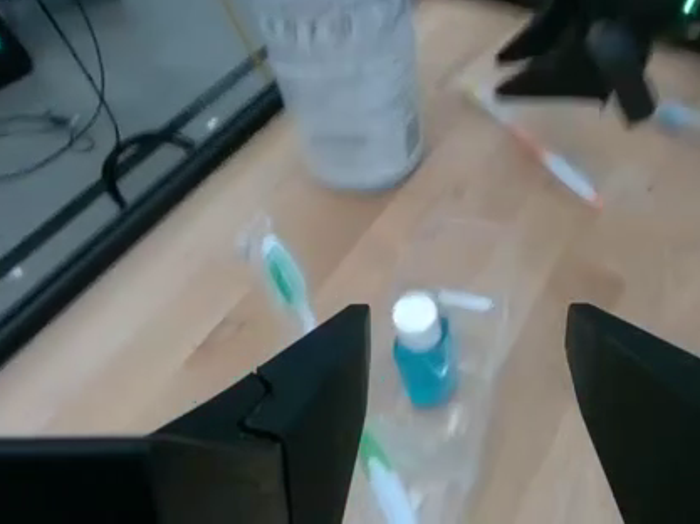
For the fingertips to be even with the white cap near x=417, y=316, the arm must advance 142 mm.
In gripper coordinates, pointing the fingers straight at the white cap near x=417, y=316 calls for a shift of 10 mm to the left and 79 mm down.
